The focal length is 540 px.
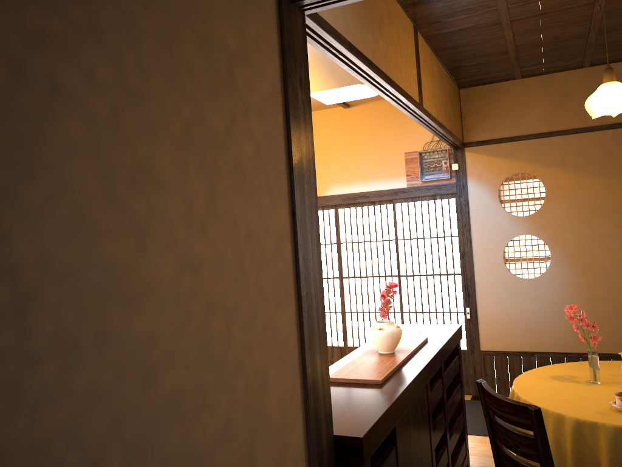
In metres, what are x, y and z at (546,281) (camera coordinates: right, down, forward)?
(2.21, 0.59, 5.05)

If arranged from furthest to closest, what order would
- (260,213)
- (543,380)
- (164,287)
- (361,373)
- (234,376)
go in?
1. (543,380)
2. (361,373)
3. (260,213)
4. (234,376)
5. (164,287)

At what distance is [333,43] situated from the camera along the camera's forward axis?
2.21 meters

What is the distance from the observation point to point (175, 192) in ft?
3.92

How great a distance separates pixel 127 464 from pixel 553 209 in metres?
4.83

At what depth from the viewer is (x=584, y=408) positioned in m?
2.73

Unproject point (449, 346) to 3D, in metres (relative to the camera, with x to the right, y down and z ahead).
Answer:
(0.86, 0.80, 3.34)

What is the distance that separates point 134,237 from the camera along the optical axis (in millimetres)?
1066

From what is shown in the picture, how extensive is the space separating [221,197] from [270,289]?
341mm

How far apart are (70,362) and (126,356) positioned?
0.13 m

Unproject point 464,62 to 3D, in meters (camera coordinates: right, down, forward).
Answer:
(1.30, -1.32, 4.56)

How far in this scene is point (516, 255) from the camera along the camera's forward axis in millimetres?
15280

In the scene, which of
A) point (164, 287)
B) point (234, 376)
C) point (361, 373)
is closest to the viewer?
point (164, 287)

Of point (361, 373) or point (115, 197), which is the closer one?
point (115, 197)

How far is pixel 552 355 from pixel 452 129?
2300mm

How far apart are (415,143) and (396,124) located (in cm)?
28

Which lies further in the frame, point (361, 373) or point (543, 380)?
point (543, 380)

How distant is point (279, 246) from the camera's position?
63.9 inches

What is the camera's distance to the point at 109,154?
1021 mm

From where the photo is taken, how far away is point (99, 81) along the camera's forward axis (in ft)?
3.32

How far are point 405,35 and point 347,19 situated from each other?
1.14 meters

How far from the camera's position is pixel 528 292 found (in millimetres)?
5113

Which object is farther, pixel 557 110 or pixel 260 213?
pixel 557 110
